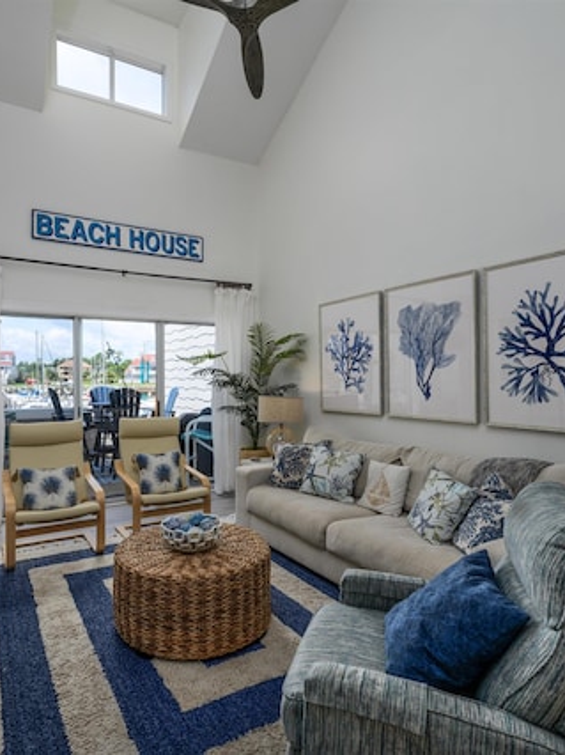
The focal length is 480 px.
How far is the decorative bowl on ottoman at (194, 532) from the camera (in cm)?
251.6
